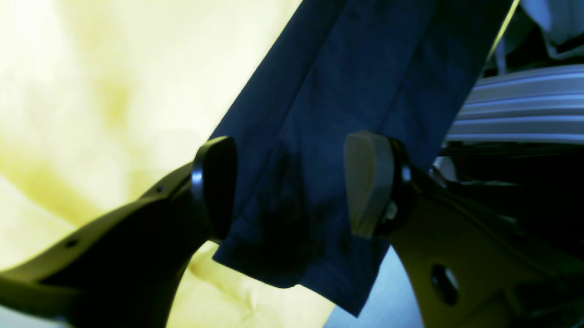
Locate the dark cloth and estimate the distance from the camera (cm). 365,81, 21cm
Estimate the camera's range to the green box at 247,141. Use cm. No green box in view.
